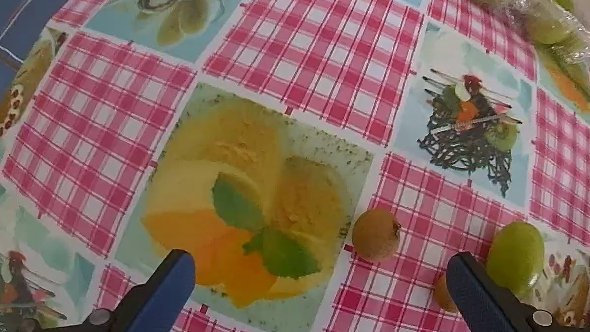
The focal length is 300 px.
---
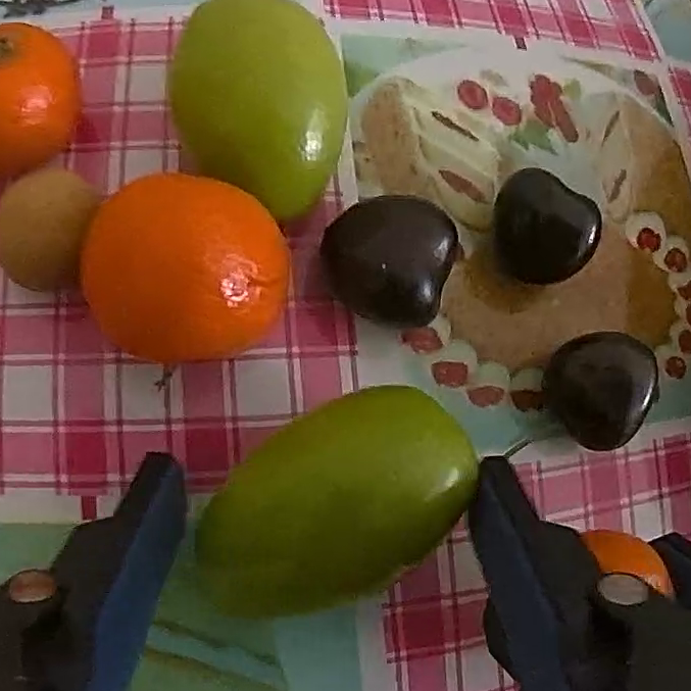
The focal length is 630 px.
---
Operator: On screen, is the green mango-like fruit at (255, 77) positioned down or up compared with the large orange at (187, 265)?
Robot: up
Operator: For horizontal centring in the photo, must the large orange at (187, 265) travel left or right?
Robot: right
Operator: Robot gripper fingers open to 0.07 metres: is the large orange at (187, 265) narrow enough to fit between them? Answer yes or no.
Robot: yes
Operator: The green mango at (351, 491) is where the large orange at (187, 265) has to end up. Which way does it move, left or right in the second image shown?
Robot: right
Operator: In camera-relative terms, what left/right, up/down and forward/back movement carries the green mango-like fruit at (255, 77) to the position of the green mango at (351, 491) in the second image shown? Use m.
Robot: right 0.018 metres; down 0.077 metres; back 0.018 metres
